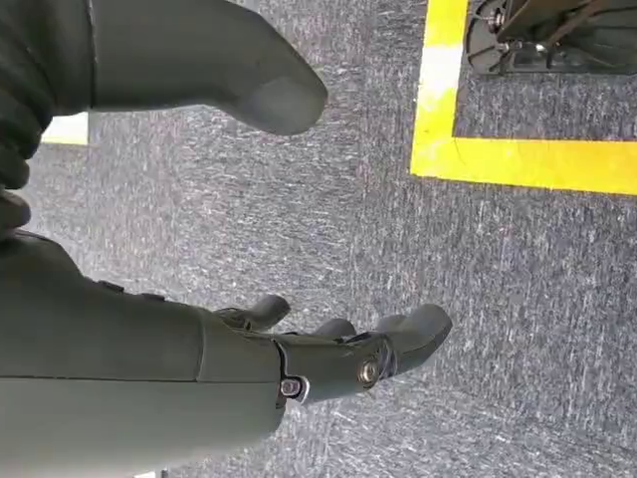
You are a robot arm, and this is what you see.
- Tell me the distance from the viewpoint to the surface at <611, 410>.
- 20.3 in
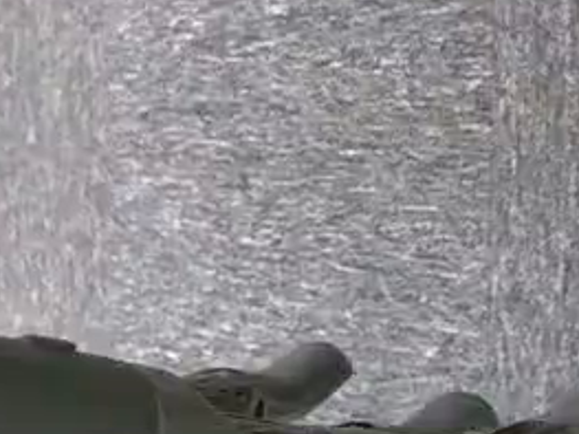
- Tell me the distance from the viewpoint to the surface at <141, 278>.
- 40.1 in
